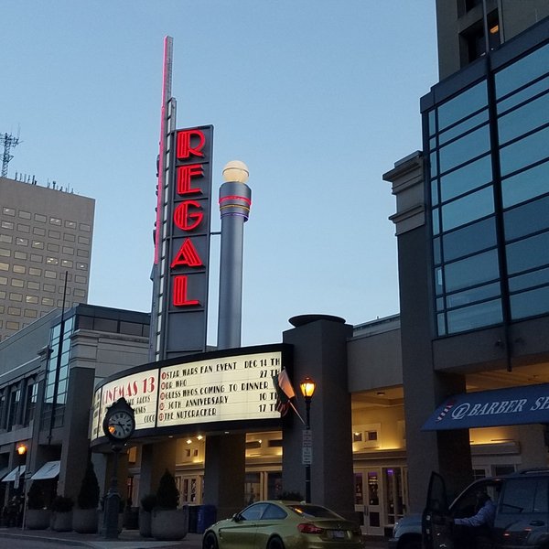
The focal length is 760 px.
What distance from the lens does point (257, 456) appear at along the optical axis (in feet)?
120

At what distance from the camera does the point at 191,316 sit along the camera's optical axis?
124 feet

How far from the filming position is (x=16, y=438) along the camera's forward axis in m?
56.2

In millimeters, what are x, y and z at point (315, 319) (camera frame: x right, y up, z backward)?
(1462, -1626, -27266)

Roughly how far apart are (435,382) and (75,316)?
3068 cm

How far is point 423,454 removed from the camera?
22.0 metres

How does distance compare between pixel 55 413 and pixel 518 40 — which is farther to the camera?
pixel 55 413

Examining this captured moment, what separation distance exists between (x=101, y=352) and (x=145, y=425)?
16.5 m

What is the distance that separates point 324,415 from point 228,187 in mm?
17681

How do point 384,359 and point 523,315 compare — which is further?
point 384,359

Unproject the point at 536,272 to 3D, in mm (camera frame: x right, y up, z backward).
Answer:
(6806, 59, -19719)

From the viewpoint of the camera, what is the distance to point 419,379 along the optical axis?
22.7 meters

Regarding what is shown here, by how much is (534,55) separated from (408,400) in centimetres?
1058

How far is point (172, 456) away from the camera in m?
35.1

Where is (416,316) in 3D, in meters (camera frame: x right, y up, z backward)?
(4.35, -1.27, -23.20)

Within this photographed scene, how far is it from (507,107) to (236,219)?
19887mm

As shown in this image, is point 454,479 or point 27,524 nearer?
point 454,479

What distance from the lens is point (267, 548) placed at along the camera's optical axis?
53.1 feet

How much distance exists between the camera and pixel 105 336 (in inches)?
1844

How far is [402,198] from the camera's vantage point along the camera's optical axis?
80.9 ft

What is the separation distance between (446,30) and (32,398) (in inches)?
1638

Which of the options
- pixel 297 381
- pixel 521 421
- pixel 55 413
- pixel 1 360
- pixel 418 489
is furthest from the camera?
pixel 1 360

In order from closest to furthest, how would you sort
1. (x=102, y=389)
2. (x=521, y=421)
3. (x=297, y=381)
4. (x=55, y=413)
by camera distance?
(x=521, y=421), (x=297, y=381), (x=102, y=389), (x=55, y=413)
